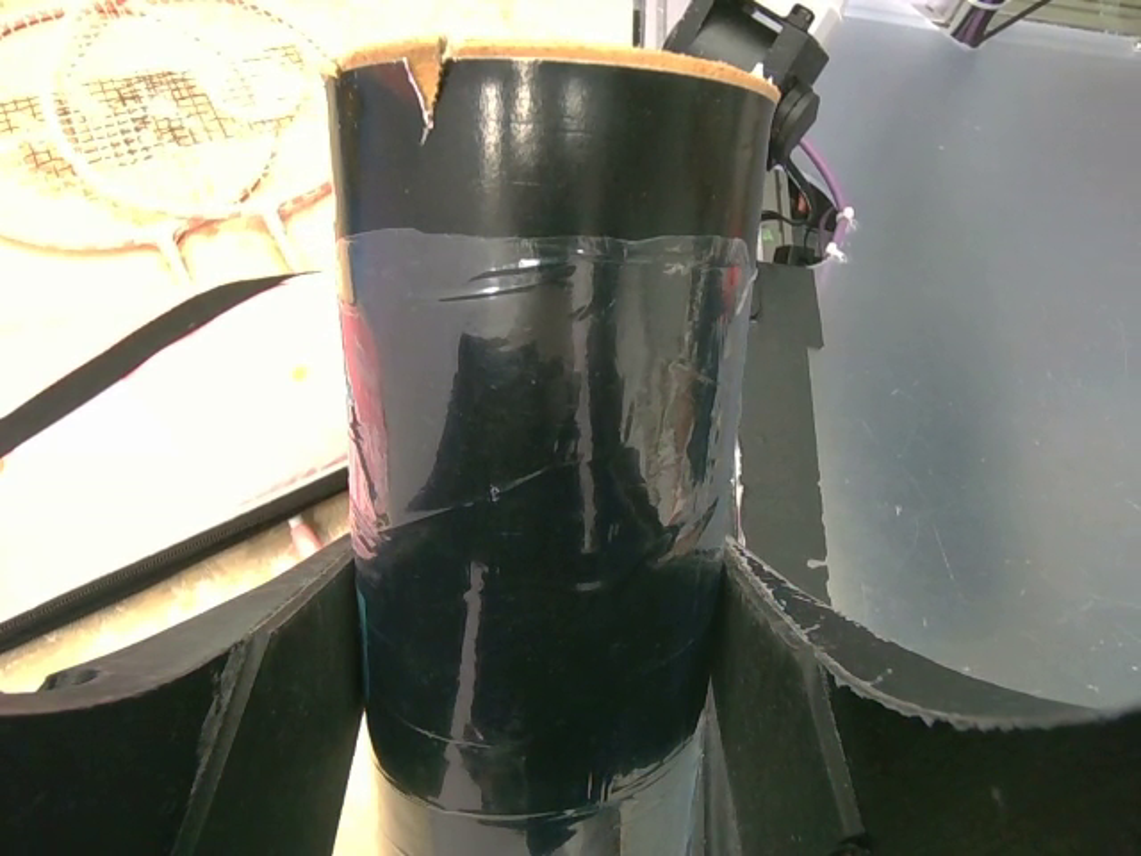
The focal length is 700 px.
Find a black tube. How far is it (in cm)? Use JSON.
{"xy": [548, 209], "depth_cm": 8.0}
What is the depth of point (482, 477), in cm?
9.0
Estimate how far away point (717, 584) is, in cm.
11.7
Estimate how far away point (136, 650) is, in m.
0.084
